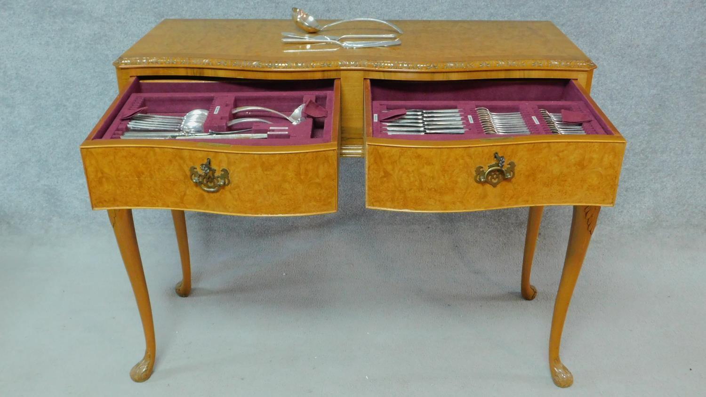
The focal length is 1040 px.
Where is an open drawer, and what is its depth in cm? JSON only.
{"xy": [478, 146], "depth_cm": 204.6}
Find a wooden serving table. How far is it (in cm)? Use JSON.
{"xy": [356, 134], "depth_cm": 240.0}
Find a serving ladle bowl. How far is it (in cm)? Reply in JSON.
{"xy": [316, 27], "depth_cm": 250.2}
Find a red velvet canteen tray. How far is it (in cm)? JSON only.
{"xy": [226, 103], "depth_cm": 231.1}
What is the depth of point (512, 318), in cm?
272.6
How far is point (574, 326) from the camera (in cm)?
269.6
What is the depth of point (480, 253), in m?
3.052
